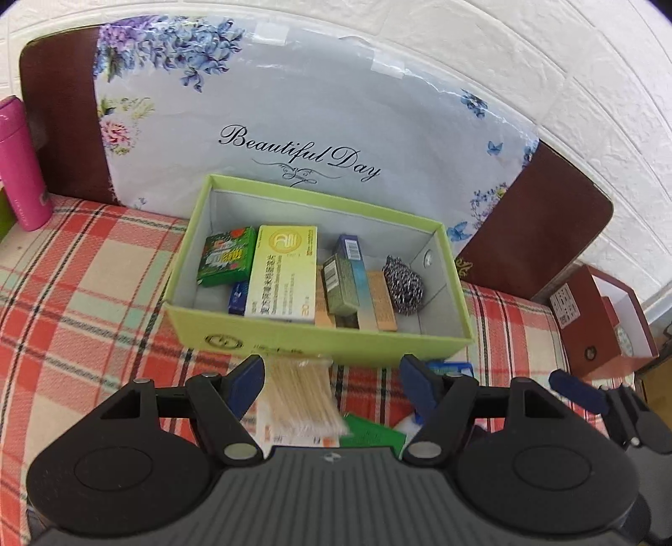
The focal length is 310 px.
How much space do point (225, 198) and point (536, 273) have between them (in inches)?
18.64

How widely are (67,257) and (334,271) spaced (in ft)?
1.10

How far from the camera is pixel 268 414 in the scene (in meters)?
0.23

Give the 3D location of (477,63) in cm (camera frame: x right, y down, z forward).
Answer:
(14.3, -21.6, 22.3)

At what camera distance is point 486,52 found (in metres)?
0.21

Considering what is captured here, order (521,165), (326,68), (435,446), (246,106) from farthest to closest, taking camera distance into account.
(521,165), (246,106), (326,68), (435,446)

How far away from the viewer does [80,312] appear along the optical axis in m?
0.26

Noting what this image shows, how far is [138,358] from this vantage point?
0.855ft

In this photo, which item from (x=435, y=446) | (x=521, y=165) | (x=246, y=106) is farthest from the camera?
(x=521, y=165)

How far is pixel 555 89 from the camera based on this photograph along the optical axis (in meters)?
0.22

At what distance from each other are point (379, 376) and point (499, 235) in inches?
9.71

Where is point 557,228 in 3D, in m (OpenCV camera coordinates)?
(0.323, -0.079, 0.355)

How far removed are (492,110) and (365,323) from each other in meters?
0.26

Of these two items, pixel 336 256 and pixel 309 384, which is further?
pixel 336 256

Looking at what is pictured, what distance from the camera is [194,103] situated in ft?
0.82

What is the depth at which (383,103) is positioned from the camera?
0.25 m

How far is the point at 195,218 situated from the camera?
0.27m

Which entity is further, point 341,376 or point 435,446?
point 341,376

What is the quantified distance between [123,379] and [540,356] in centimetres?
56.1

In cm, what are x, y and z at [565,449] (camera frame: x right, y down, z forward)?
(5.3, 3.8, 4.8)

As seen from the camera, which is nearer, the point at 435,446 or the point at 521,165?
the point at 435,446

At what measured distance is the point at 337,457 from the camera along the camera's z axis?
0.194 feet

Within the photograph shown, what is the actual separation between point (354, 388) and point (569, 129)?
0.39 m
